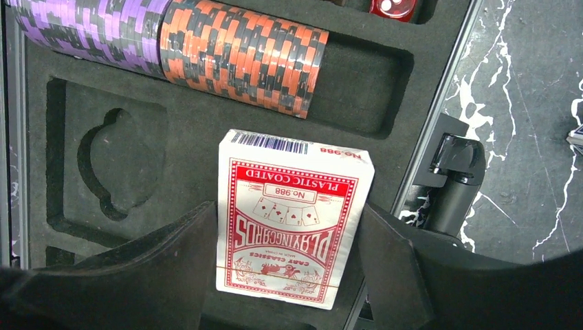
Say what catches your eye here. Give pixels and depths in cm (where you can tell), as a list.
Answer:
- red die (392, 7)
- red card deck (292, 213): 13.3 cm
- case handle (450, 179)

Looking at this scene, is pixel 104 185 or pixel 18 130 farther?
pixel 104 185

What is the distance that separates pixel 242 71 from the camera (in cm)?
12.2

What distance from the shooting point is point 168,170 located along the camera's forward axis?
156 millimetres

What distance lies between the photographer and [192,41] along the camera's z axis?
120 mm

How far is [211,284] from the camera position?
16.9 cm

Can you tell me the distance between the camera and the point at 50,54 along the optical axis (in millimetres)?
147

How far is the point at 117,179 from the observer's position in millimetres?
186

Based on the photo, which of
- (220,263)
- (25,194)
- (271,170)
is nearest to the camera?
(271,170)

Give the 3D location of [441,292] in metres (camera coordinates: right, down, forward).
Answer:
(0.034, 0.028, 0.067)

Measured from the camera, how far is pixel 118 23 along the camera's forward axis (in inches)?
4.80

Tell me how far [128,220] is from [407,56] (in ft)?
0.592

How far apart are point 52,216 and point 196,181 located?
0.100 m

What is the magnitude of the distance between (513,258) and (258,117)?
20.2 cm

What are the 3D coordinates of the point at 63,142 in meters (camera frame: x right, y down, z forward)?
(-0.133, -0.015, 0.172)

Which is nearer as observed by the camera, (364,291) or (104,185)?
(364,291)

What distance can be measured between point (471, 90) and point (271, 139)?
13.2 centimetres

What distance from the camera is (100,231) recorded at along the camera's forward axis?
0.609 ft
